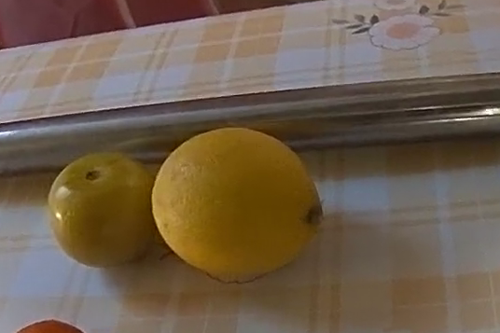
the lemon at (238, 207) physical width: 5.7 centimeters
